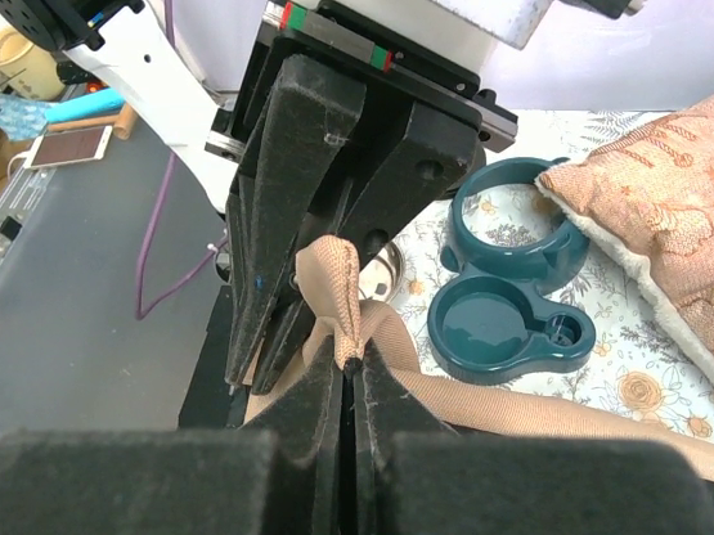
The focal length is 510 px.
nearest to cam (the point at [125, 108]|the point at [297, 100]): point at [297, 100]
estimated depth of the point at [274, 183] (centimetres): 14.8
camera range to the point at [521, 75] (centimetres): 69.1
est. distance the point at [152, 252] to the point at [297, 100] (centimetres): 63.2
